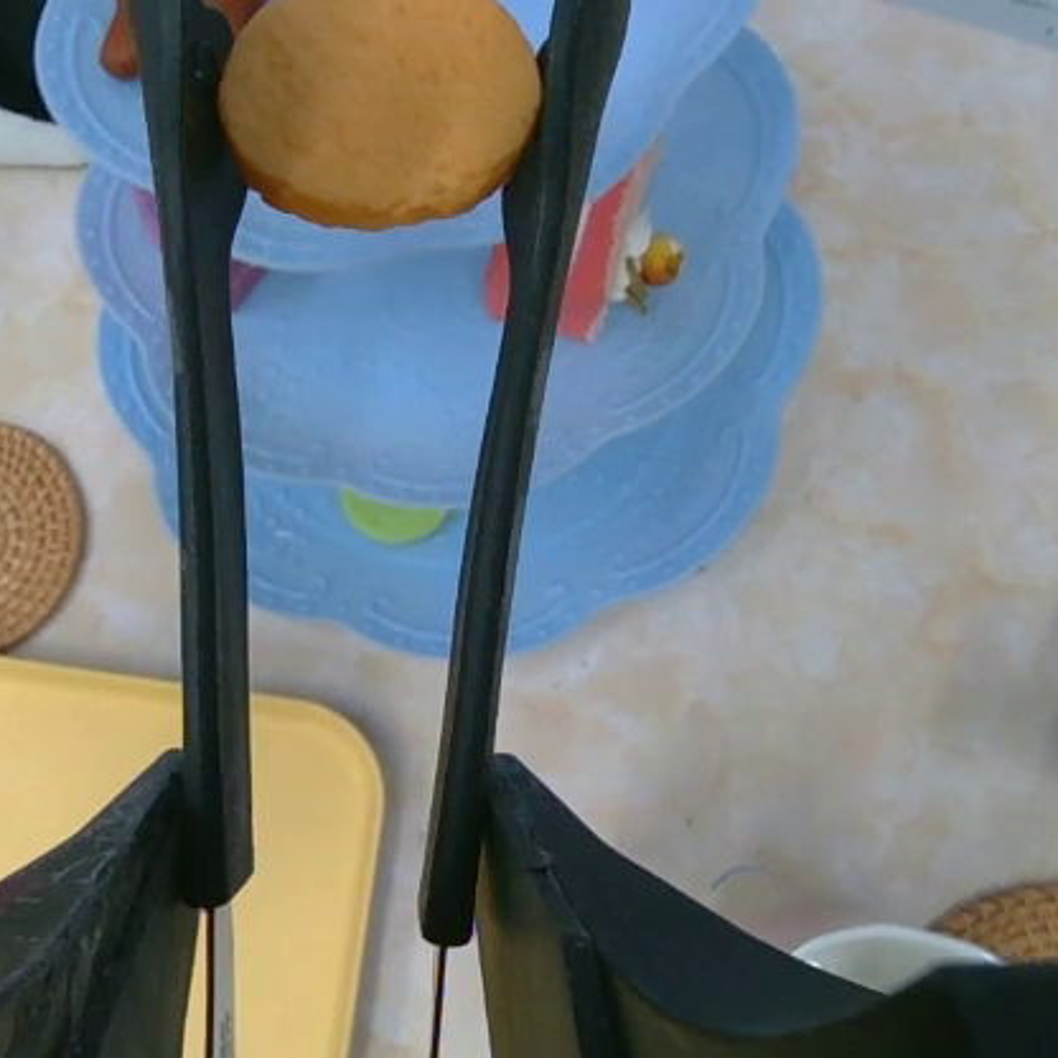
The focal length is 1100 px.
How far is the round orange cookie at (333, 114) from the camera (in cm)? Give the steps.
True size: about 3.4 cm
Endpoints: (222, 114), (537, 114)
Size in the image = 537 - 222 = 315 px
Distance = focal length * true size / size in the image = 1100 * 3.4 / 315 = 11.9 cm
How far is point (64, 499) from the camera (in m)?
0.428
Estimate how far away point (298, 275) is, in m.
0.323
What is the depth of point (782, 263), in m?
0.392
